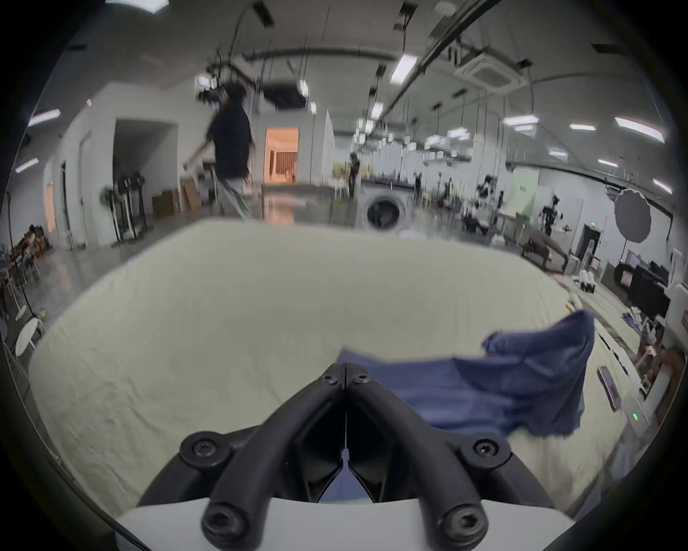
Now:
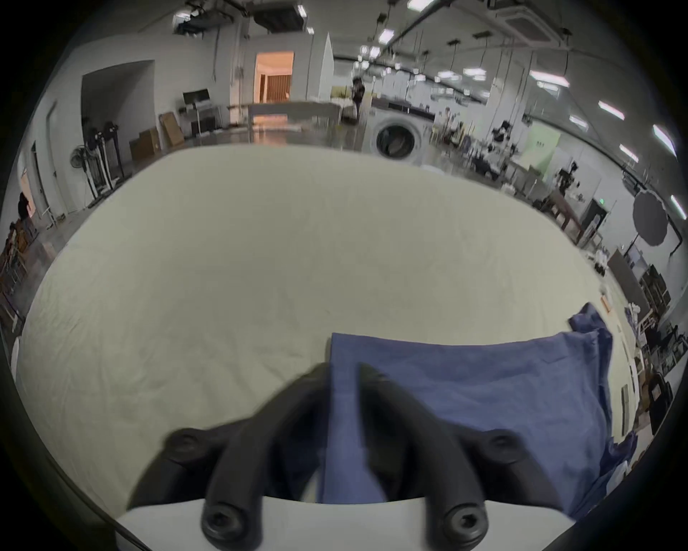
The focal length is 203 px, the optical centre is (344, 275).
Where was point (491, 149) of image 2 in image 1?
[478, 205]
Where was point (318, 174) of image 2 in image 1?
[312, 245]
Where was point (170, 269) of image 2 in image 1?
[230, 285]
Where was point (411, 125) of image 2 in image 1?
[395, 198]
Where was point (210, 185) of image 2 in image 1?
[246, 248]
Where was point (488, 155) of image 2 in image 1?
[477, 212]
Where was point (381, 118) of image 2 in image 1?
[369, 195]
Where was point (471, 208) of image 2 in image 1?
[417, 258]
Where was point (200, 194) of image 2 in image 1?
[241, 253]
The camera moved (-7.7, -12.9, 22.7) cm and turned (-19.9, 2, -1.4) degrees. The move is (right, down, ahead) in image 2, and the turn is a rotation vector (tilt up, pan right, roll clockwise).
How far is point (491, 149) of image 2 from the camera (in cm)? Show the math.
Same point in image 1: (478, 205)
Lens distortion: too large to triangulate
Depth ≈ 327.2 cm
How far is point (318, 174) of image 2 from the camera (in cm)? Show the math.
Same point in image 1: (312, 245)
Lens distortion: too large to triangulate
Depth ≈ 41.8 cm
